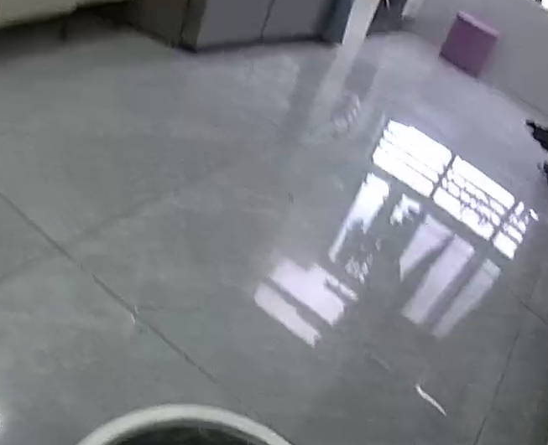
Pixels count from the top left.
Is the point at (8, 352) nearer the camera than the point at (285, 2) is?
Yes.
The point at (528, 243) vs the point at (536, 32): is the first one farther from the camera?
No.
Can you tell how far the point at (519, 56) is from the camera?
3.21 meters.
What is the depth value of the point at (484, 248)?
1.39 meters.
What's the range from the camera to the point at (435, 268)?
1.21 meters.
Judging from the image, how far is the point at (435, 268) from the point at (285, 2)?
1.35 meters.
